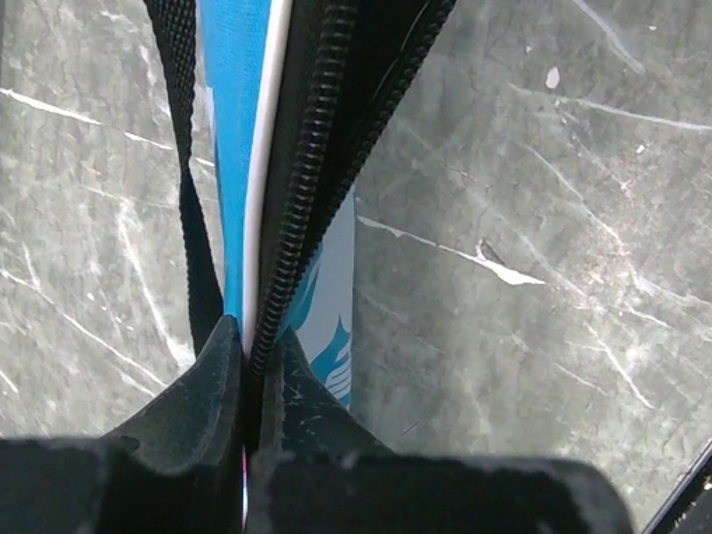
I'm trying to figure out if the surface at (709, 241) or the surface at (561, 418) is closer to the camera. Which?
The surface at (709, 241).
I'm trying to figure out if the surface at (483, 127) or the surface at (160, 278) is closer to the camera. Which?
The surface at (483, 127).
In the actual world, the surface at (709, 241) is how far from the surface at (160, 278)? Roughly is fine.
261 mm.
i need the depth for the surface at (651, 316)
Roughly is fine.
285 mm.
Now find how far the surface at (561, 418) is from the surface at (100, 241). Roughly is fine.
258 mm.
